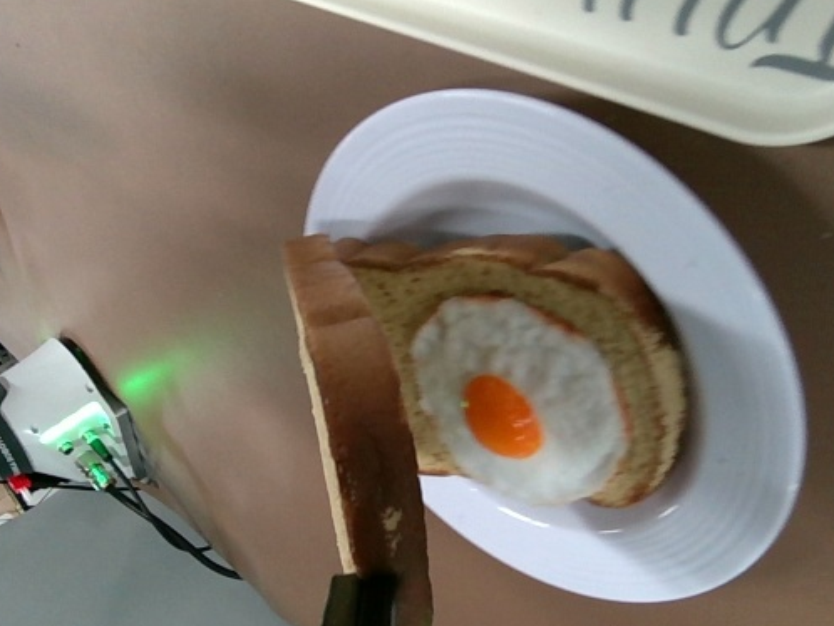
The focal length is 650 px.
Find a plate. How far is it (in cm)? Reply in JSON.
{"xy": [739, 338], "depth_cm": 18.4}
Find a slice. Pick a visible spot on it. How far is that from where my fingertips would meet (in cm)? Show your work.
Where the fingertips would meet: pixel (364, 608), depth ≈ 16.4 cm
Slice: pixel (364, 454), depth ≈ 14.5 cm
Forward = object depth − fingertip depth = 14.5 − 16.4 = -1.9 cm
Right of the fingertips ≈ 0.1 cm
Down from the fingertips ≈ -4.1 cm
Total distance = √(forward² + right² + down²) = √((-1.9)² + 0.1² + (-4.1)²) = 4.5 cm
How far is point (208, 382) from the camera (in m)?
0.573
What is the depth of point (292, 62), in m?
0.292
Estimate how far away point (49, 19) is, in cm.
42.8
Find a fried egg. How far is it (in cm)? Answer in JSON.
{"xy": [528, 395], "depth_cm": 22.8}
